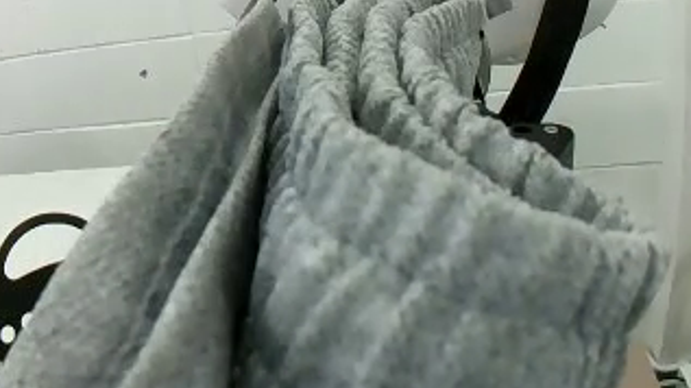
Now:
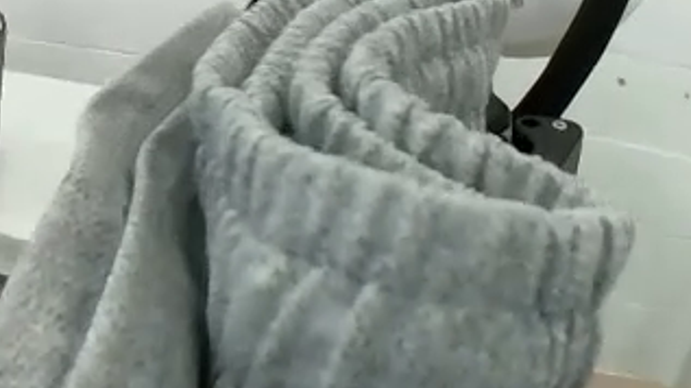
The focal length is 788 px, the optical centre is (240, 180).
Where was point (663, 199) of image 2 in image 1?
[607, 131]
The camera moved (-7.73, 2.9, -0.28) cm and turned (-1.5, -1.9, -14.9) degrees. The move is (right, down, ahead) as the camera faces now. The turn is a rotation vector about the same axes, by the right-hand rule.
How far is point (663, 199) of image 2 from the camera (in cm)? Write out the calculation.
Match in image 1: (607, 131)
Lens distortion: too large to triangulate
Estimated depth ≈ 162.4 cm
